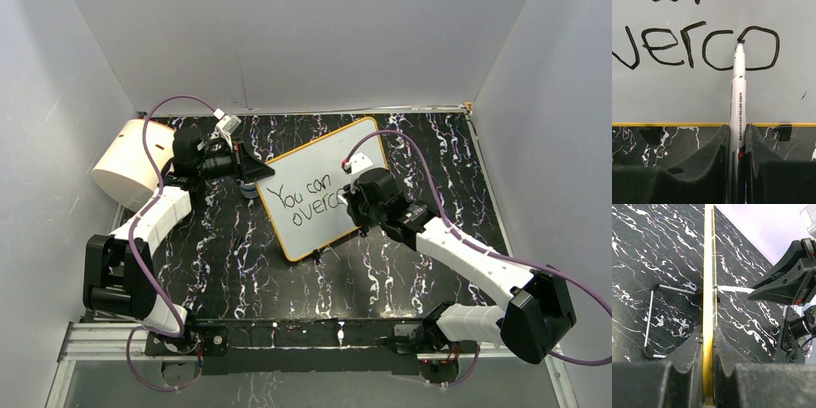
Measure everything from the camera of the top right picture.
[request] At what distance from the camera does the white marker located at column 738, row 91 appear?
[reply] 5.6 inches
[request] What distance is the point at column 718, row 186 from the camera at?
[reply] 3.3 inches
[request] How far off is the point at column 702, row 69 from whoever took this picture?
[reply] 7.5 inches
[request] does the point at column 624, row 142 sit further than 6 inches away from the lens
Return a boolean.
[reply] True
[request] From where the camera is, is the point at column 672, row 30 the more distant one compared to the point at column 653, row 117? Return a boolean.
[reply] False
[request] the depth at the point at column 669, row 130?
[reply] 11.6 inches
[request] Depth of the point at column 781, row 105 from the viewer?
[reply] 8.6 inches
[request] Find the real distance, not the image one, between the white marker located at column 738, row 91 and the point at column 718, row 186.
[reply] 2.8 inches
